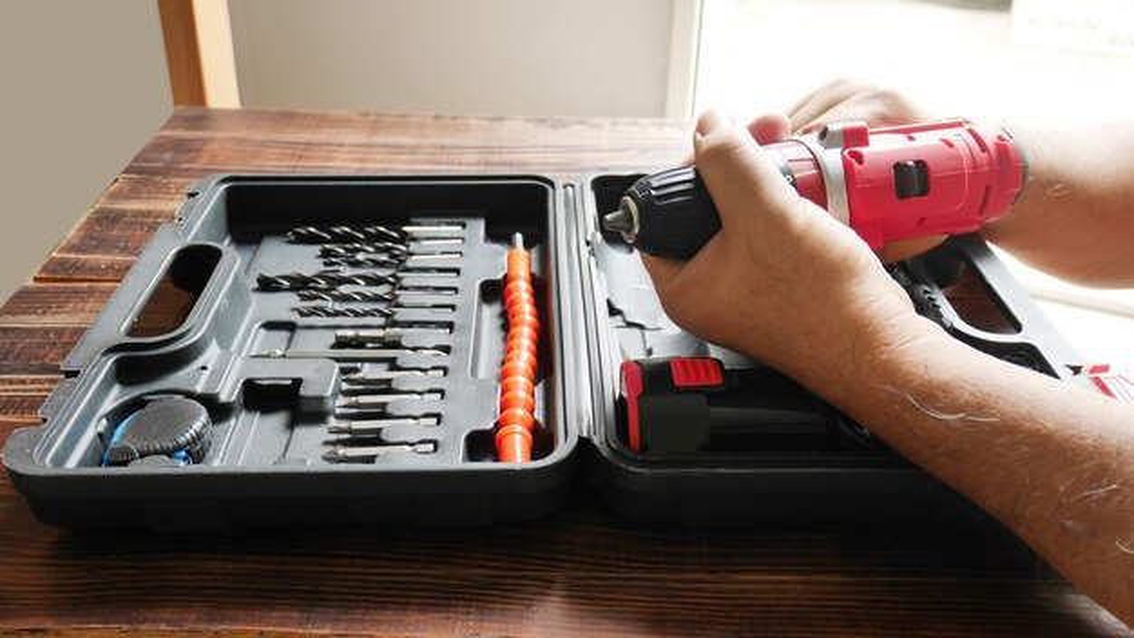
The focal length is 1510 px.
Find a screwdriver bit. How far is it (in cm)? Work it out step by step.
Position in the image: (350, 354)
Edge pixels: (252, 356), (446, 352)
Span in the image = sqrt((446 - 252)**2 + (356 - 352)**2) = 194 px
True span ~ 9.8 cm
Distance from the camera = focal length * true span / span in the image = 1510 * 9.8 / 194 = 76.3 cm
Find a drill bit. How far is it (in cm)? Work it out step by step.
Position in the image: (348, 281)
Edge pixels: (256, 280), (455, 289)
Span in the image = sqrt((455 - 256)**2 + (289 - 280)**2) = 199 px
True span ~ 10.9 cm
Distance from the camera = focal length * true span / span in the image = 1510 * 10.9 / 199 = 82.7 cm
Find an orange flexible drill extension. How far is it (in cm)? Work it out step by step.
Position in the image: (518, 359)
Edge pixels: (515, 461), (520, 234)
Span in the image = sqrt((520 - 515)**2 + (461 - 234)**2) = 227 px
True span ~ 11.1 cm
Distance from the camera = focal length * true span / span in the image = 1510 * 11.1 / 227 = 73.8 cm
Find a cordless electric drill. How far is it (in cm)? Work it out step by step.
Position in the image: (850, 185)
Edge pixels: (604, 218), (1024, 164)
Span in the image = sqrt((1024 - 604)**2 + (218 - 164)**2) = 423 px
True span ~ 20.7 cm
Distance from the camera = focal length * true span / span in the image = 1510 * 20.7 / 423 = 73.9 cm
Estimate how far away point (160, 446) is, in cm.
67.0
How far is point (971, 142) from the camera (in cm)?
75.9
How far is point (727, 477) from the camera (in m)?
0.661
